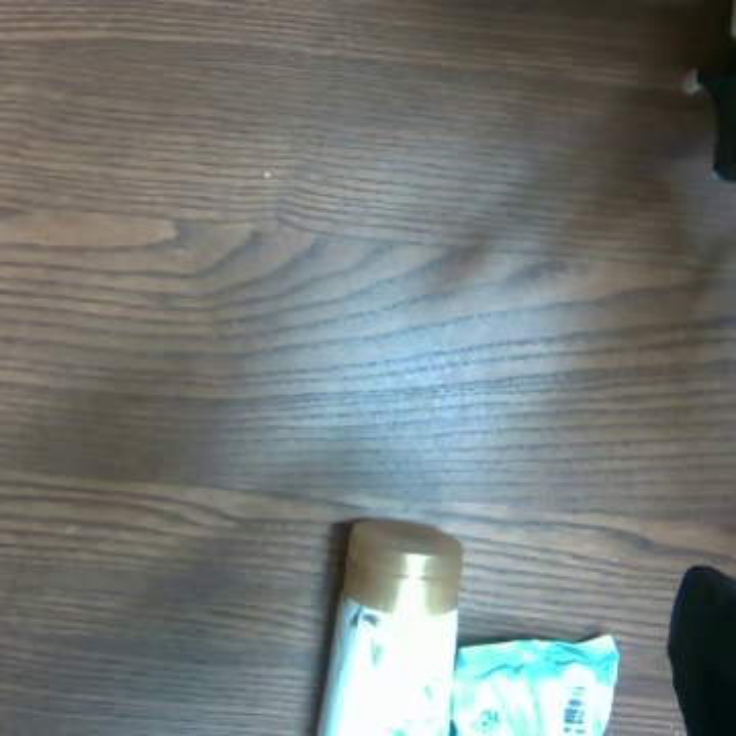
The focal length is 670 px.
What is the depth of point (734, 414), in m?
0.315
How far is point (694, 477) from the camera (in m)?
0.313
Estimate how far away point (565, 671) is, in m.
0.289
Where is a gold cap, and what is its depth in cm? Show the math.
Position in the image: (403, 559)
Opposite edges: (348, 560), (458, 574)
Apparent size = sqrt((458 - 348)**2 + (574 - 560)**2) = 111 px
Physical size ~ 4.4 cm
Depth = focal length * physical size / apparent size = 670 * 4.4 / 111 = 26.6 cm
